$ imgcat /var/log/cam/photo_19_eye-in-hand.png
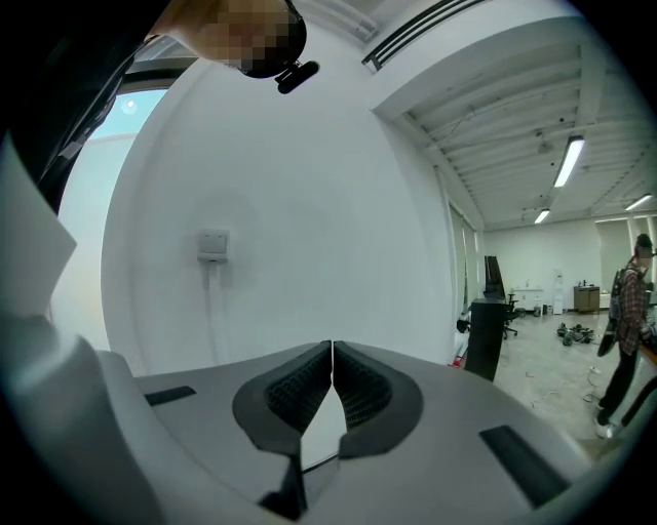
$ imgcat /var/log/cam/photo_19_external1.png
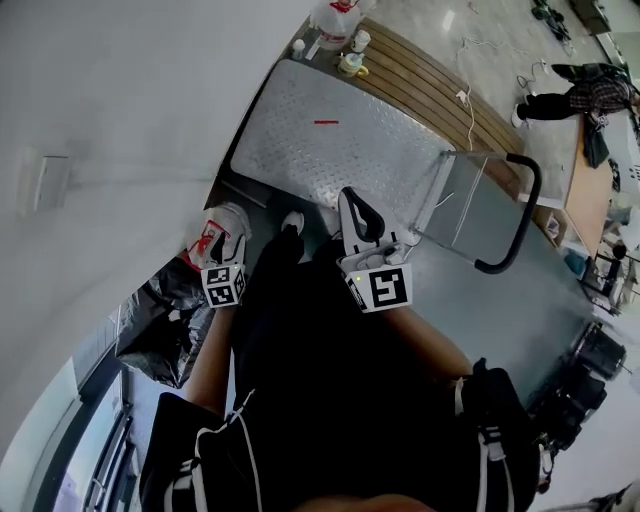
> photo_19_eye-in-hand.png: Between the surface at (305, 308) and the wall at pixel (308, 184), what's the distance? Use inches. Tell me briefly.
About 19.0 inches, straight-line.
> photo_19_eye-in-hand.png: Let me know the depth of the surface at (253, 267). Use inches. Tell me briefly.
Somewhere near 18.0 inches.
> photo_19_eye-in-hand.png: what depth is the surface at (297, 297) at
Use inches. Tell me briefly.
Approximately 20.9 inches.
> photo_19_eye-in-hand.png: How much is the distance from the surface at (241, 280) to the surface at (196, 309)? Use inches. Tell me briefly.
Best guess: 6.4 inches.
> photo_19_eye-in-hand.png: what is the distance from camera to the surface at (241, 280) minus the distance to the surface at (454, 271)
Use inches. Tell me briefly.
Approximately -40.2 inches.
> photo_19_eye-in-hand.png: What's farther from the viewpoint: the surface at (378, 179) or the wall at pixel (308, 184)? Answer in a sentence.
My answer is the surface at (378, 179).
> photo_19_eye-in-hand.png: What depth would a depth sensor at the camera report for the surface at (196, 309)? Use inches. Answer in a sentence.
It's 14.0 inches away.
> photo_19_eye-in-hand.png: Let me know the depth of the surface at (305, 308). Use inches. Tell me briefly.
Estimated at 21.4 inches.
